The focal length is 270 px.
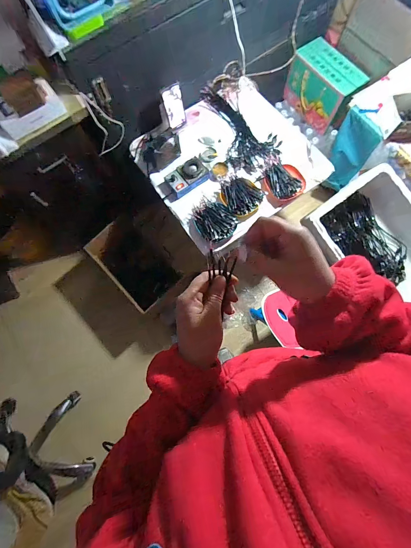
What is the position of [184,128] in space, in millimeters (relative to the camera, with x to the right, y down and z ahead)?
(-82, -576, 1073)

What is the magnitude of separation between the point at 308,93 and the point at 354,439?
1487 mm

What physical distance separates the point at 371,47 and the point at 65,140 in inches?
50.74

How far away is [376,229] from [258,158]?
60.9cm

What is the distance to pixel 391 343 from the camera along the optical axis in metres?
0.296

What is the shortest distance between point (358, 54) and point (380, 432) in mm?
1549

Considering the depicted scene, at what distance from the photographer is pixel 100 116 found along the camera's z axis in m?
0.889

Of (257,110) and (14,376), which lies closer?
(257,110)

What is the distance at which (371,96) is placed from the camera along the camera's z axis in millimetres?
1042

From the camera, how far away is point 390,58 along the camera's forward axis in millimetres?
1111

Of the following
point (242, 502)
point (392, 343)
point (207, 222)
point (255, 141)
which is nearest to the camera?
point (242, 502)

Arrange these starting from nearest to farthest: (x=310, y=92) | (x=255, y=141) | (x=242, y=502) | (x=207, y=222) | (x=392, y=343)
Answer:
(x=242, y=502) → (x=392, y=343) → (x=207, y=222) → (x=255, y=141) → (x=310, y=92)

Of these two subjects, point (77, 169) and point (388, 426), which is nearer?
point (388, 426)

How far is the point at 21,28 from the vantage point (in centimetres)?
73.1

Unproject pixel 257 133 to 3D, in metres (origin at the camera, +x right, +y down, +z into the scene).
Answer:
(0.205, -0.548, 1.064)

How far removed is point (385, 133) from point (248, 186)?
0.538 metres

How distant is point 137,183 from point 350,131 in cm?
91.6

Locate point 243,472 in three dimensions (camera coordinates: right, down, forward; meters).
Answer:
(0.030, 0.154, 0.211)

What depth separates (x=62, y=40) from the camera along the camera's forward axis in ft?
2.297

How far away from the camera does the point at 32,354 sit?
1.460m

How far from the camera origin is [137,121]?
3.341ft

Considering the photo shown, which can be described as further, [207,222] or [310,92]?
[310,92]

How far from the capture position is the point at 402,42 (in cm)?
105.6
